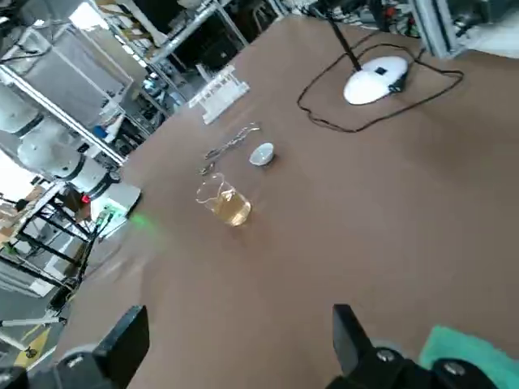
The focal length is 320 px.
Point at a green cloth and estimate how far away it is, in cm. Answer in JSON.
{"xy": [446, 342], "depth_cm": 30.4}
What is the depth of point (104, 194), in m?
1.107
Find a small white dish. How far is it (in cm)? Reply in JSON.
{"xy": [262, 156], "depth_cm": 76.4}
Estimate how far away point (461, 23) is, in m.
0.564
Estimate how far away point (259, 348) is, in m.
0.456
